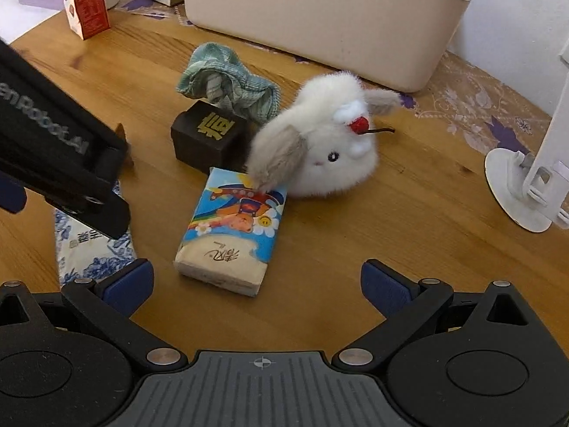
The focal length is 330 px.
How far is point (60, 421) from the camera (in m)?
0.035
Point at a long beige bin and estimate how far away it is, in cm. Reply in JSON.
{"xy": [321, 7], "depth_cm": 24.6}
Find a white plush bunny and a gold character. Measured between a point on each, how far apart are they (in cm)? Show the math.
White plush bunny: pixel (321, 147), depth ~ 17.9 cm
Gold character: pixel (210, 131), depth ~ 20.0 cm
Offset across the image ~ 6.6 cm
Depth offset = 20.0 - 17.9 = 2.1 cm
Distance = sqrt(offset across the image**2 + depth offset**2) = sqrt(6.6**2 + 2.1**2) = 6.9 cm
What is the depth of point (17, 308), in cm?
7.0
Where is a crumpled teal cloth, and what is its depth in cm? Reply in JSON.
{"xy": [227, 83], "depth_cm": 18.7}
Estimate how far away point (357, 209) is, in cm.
21.2
